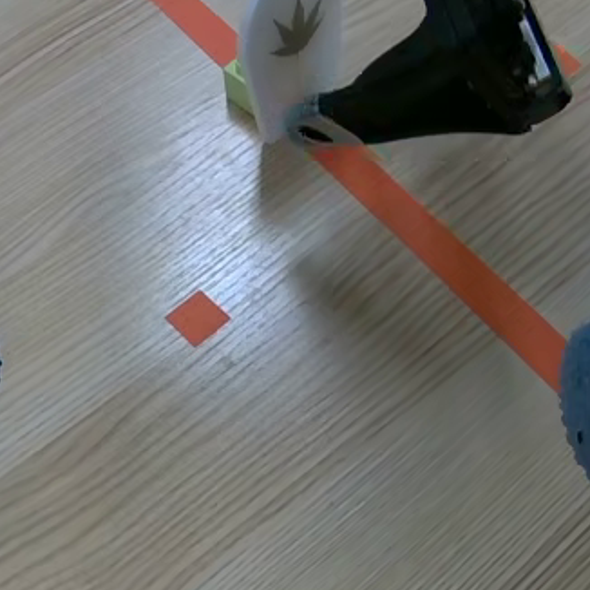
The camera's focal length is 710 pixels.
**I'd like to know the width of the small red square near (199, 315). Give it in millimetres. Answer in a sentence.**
A grasp on the small red square near (199, 315) requires a jaw opening of about 19 mm.

